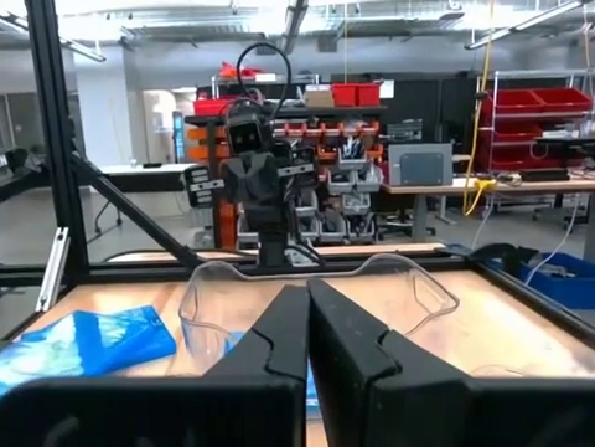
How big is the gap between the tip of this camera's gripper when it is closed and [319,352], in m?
0.02

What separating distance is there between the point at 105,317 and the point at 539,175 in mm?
2680

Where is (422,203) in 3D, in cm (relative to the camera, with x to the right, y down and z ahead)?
(76.2, -12.6, 255.3)

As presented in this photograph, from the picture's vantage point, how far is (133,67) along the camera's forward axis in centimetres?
480.3

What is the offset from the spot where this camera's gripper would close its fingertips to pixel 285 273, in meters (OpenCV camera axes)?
(-0.025, 0.071, 0.617)

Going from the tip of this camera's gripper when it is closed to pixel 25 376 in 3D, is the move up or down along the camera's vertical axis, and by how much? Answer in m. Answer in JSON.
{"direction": "down", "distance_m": 0.138}

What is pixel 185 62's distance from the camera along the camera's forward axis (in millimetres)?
4827

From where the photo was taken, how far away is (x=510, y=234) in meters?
3.59

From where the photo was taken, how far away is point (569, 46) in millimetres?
4838

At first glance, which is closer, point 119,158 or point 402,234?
point 402,234

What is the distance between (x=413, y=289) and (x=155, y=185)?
398.7cm

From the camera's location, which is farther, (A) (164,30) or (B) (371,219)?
(A) (164,30)

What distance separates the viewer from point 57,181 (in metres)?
0.66

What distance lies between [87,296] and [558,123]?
4985 millimetres

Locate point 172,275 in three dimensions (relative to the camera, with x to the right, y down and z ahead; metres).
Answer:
(-0.225, 0.092, 0.710)

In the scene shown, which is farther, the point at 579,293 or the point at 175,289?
the point at 579,293

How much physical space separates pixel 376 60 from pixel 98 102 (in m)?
3.41

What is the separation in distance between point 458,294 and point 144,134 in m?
4.98

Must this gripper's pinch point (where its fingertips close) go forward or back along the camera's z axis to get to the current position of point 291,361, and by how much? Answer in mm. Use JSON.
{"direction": "back", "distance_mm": 46}

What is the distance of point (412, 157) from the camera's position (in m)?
2.26

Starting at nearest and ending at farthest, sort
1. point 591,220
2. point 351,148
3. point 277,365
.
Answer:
point 277,365 < point 351,148 < point 591,220

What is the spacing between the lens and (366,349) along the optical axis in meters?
0.07

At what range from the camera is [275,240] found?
72.2cm

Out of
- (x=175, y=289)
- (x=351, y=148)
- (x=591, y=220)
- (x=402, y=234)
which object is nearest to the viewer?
(x=175, y=289)

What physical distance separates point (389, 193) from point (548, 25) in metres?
3.99

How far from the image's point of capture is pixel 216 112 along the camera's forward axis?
2.49 meters

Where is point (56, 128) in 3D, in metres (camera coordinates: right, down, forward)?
(-0.401, -0.158, 0.639)
